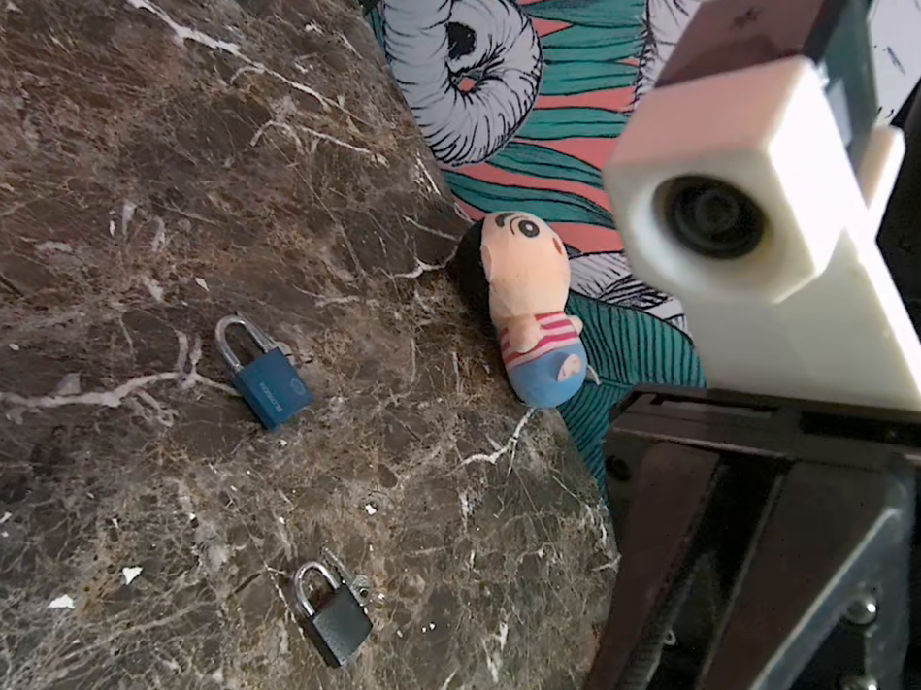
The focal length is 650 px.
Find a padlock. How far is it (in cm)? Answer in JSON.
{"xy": [270, 384], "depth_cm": 36.6}
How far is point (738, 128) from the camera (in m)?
0.099
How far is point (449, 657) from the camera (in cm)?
41.5
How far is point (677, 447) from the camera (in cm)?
15.4
